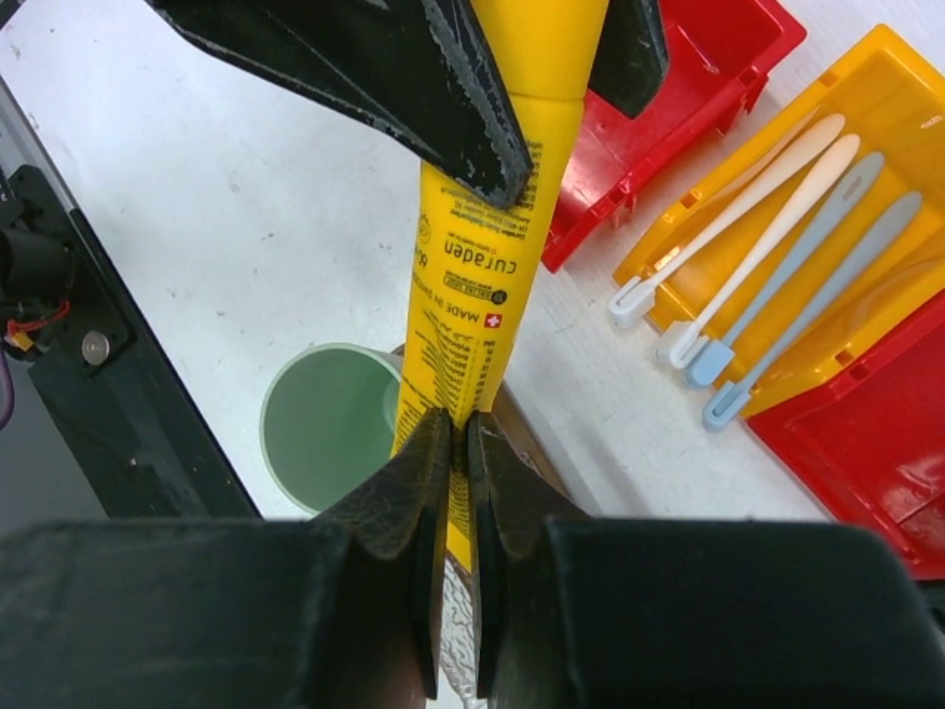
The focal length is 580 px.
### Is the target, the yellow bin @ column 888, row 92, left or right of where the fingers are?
right

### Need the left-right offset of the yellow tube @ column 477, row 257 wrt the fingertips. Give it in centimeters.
right 0.5

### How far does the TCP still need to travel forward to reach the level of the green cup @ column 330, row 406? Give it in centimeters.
11.3

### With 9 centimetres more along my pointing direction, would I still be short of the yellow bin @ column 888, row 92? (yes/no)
yes

